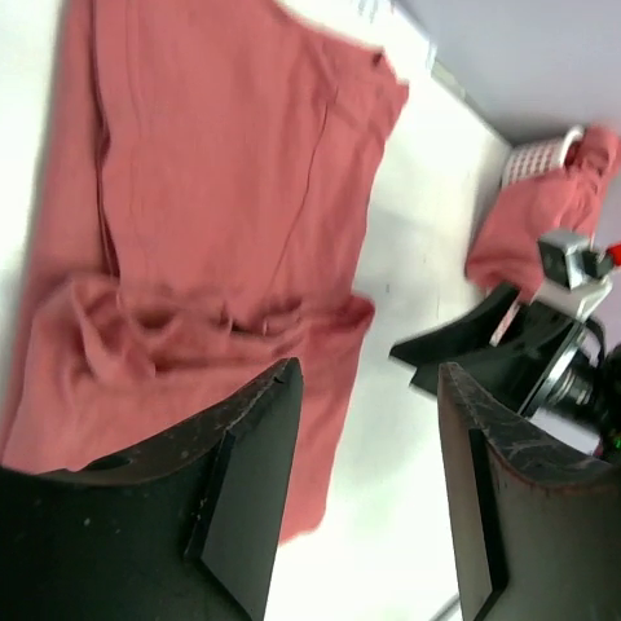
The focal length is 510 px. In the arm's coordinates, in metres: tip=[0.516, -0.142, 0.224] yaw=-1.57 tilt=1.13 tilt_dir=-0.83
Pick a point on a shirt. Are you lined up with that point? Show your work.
Shirt: pixel (215, 194)
Going straight down, the gripper lands at: (53, 302)
Gap right in the picture ≈ 0.093 m
Gap up in the picture ≈ 0.052 m
Picture right, in the arm's axes = (cos(yaw), sin(yaw)) = (cos(-1.57), sin(-1.57)) = (0.001, -1.000)
Picture up, in the arm's axes = (-sin(yaw), cos(yaw)) = (1.000, 0.001)
Move = gap right × picture right + gap up × picture up = 0.093 × (0.001, -1.000) + 0.052 × (1.000, 0.001) = (0.052, -0.093) m
Goal = tip + move = (0.516, -0.142) + (0.052, -0.093) = (0.568, -0.235) m
Distance to move = √(0.052² + (-0.093)²) = 0.107 m
Lined up (within 0.02 m)? 0.107 ≥ 0.02, so no
